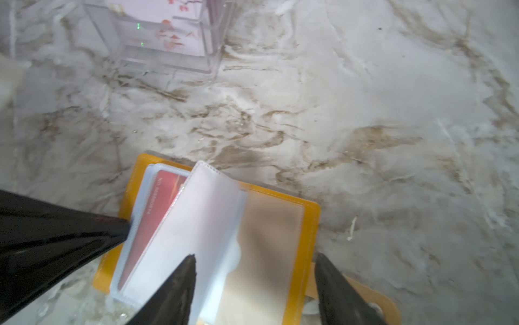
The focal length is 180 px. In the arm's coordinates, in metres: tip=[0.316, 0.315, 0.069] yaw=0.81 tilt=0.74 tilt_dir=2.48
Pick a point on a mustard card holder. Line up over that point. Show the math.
Mustard card holder: pixel (309, 225)
Going straight down, the gripper lands at: (258, 249)
Offset right in the image ≈ 0.039 m
Offset up in the image ≈ 0.016 m
Image right, in the arm's axes = (cos(yaw), sin(yaw)) = (cos(0.81), sin(0.81)) = (0.689, 0.724)
Image up, in the arm's axes = (-sin(yaw), cos(yaw)) = (-0.724, 0.689)
Move = offset right * image right + offset up * image up = 0.039 * (0.689, 0.724) + 0.016 * (-0.724, 0.689) = (0.015, 0.039) m
New position = tip + move = (0.316, 0.315) + (0.015, 0.039) = (0.331, 0.354) m
Length of the move = sqrt(0.015^2 + 0.039^2) = 0.042 m
Lined up to begin with (within 0.02 m)? 0.042 >= 0.02, so no
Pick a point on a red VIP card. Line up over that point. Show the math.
Red VIP card: pixel (157, 202)
Going straight down, the gripper lands at: (258, 249)
Offset right in the image ≈ -0.078 m
Offset up in the image ≈ 0.032 m
Image right, in the arm's axes = (cos(yaw), sin(yaw)) = (cos(0.81), sin(0.81)) = (0.689, 0.724)
Image up, in the arm's axes = (-sin(yaw), cos(yaw)) = (-0.724, 0.689)
Move = offset right * image right + offset up * image up = -0.078 * (0.689, 0.724) + 0.032 * (-0.724, 0.689) = (-0.077, -0.034) m
New position = tip + move = (0.316, 0.315) + (-0.077, -0.034) = (0.239, 0.281) m
Length of the move = sqrt((-0.077)^2 + (-0.034)^2) = 0.084 m
Lined up to begin with (within 0.02 m)? 0.084 >= 0.02, so no
